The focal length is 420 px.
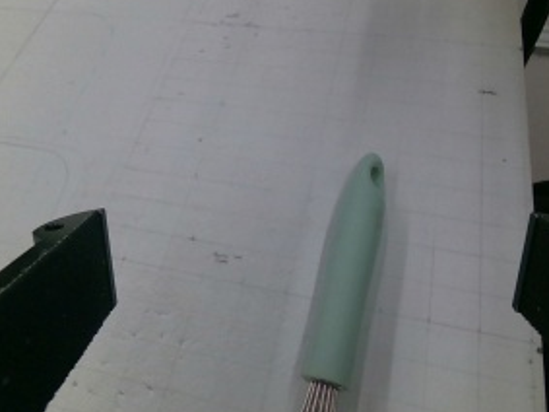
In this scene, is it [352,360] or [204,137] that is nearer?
[352,360]

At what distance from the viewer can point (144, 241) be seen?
0.243 metres

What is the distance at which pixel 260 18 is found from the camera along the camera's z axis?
1.064 feet

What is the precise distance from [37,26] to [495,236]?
37.6 cm

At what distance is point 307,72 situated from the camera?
0.293m

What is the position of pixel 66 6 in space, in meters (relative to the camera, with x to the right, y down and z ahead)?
(-0.177, -0.169, 0.354)

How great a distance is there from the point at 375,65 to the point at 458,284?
0.159 metres

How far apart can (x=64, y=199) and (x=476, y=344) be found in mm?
246

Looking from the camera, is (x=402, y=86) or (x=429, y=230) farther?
(x=402, y=86)

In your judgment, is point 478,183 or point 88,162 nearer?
point 478,183

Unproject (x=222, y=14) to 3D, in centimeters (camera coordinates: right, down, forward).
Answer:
(-4.1, -15.1, 33.1)

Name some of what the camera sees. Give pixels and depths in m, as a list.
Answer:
- whisk (342,292): 0.194 m

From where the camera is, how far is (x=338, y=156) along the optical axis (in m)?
0.259

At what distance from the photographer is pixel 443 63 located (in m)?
0.287

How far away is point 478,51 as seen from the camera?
28.9 centimetres

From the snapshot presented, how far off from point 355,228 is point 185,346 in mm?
105

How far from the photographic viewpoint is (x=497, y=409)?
188 mm

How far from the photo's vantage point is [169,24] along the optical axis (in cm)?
33.1
